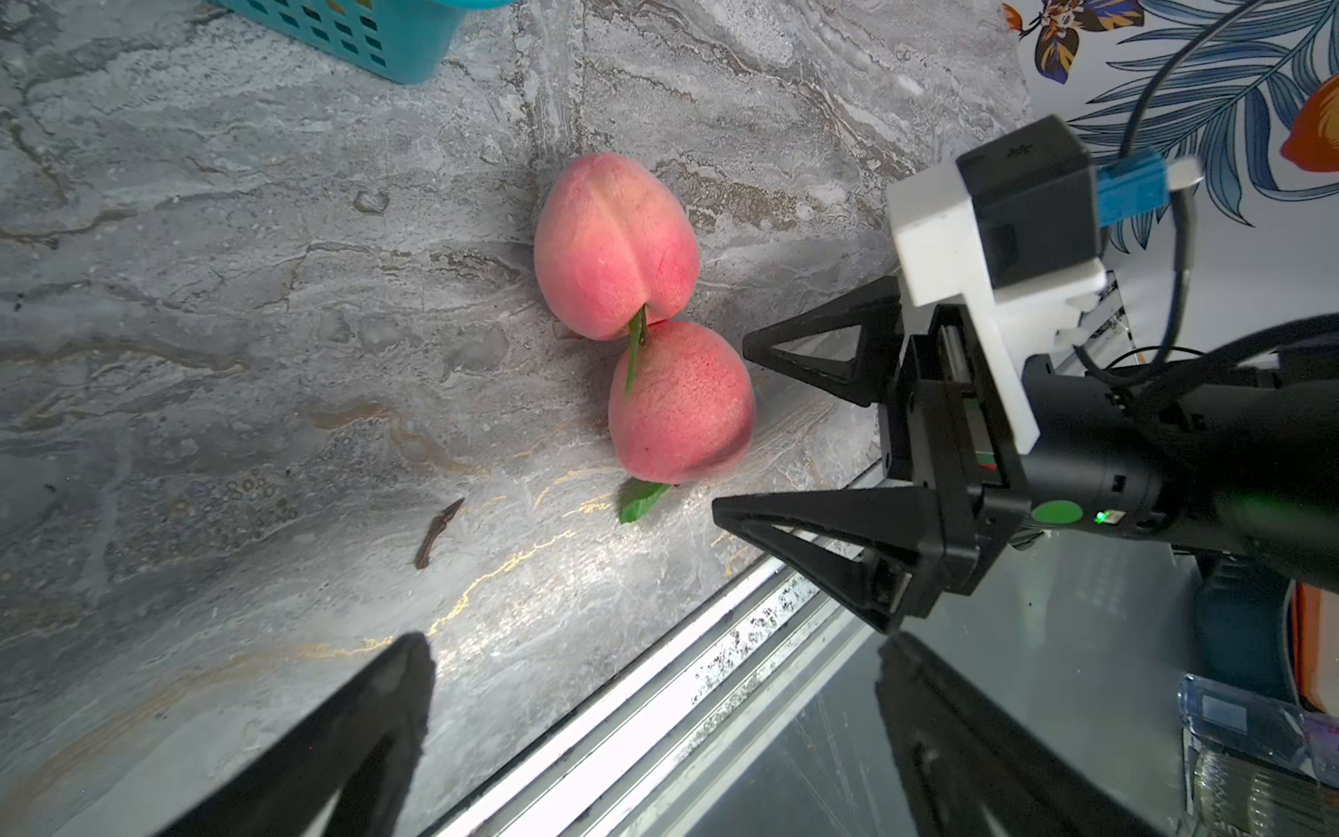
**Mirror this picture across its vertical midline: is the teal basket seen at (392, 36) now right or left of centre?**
right

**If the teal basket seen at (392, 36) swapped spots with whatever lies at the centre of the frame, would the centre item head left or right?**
left

